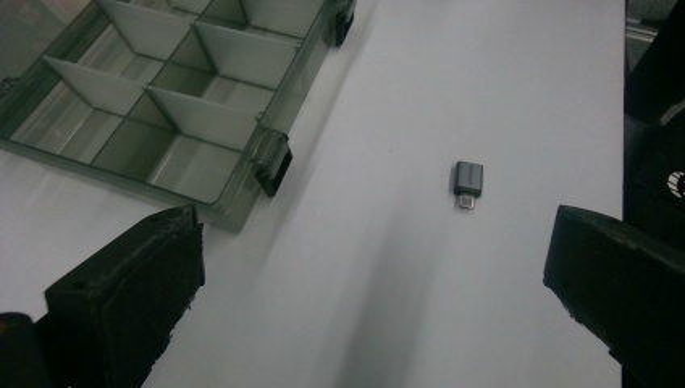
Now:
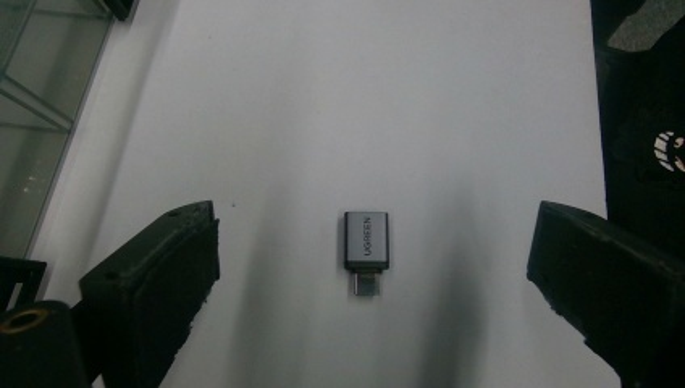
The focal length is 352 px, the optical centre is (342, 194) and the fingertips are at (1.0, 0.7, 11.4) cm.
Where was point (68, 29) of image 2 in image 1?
[299, 48]
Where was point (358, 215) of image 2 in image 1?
[465, 164]
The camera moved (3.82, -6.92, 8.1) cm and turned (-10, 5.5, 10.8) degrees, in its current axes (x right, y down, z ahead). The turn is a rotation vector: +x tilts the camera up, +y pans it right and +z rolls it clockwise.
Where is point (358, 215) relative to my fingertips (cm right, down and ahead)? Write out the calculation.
Match in image 1: (465, 164)
Lens distortion: small
Without the rotation = (465, 164) rotated by (10, -5.5, -10.8) degrees = (418, 83)
Disparity in y = 83 − 215 = -132 px
Pixels from centre = 83 − 194 = -111 px
Depth = (focal length × move down − pixels from centre × move ahead) / disparity = (352 × (-6.92) − (-111) × 8.1) / (-132) = (-2435.84 − (-899.1)) / (-132) = -1536.74 / (-132) = 11.6 cm
Right of the camera = (x − centre x) × depth / focal length = (358 − 342) × 11.6 / 352 = 0.5 cm
Down from the camera = (y − centre y) × depth / focal length = (215 − 194) × 11.6 / 352 = 0.7 cm
Offset = (right, down, depth) − fingertips = (0.5, 0.7, 11.6) − (1.0, 0.7, 11.4) = (-0.5, 0.0, 0.2) cm
Between the fingers? yes
